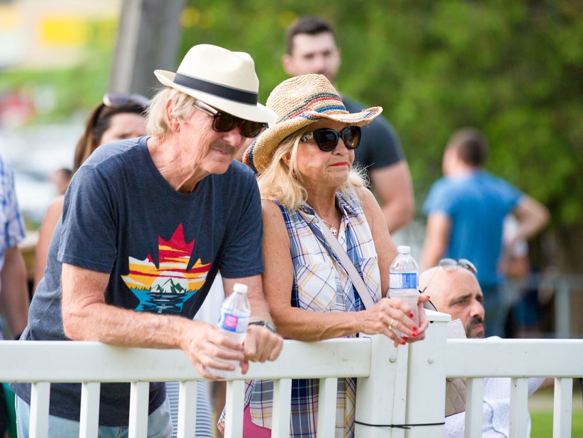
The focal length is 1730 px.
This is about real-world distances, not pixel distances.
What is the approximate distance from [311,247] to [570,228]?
746 inches

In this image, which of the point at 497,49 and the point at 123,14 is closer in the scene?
the point at 123,14

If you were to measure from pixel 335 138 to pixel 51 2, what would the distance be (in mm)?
73200

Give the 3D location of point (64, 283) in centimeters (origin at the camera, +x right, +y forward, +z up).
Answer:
(-67, 516, -19)

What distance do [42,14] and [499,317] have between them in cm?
6607

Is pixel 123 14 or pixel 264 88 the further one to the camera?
pixel 264 88

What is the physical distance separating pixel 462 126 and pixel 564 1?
2476mm

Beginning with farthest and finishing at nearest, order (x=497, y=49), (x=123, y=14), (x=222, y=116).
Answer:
(x=497, y=49) > (x=123, y=14) > (x=222, y=116)

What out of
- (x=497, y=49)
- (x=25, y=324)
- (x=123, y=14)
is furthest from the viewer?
(x=497, y=49)

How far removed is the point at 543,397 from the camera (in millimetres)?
18552

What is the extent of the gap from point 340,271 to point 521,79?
15.7 m

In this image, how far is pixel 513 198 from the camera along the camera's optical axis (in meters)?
14.6

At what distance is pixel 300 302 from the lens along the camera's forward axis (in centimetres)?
586

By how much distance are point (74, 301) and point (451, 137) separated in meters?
17.4

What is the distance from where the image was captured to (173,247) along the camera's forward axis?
5456mm

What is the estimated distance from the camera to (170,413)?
6.62 m

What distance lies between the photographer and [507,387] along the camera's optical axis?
6.59 meters

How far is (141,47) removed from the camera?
11.8m

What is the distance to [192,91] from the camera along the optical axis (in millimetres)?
5363

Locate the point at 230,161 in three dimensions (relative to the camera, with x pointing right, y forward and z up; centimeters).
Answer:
(-19, 548, 18)

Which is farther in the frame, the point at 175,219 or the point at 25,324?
the point at 25,324

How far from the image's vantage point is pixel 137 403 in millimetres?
4890

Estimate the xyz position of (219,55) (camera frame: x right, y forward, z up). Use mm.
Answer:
(-232, 5562, 525)
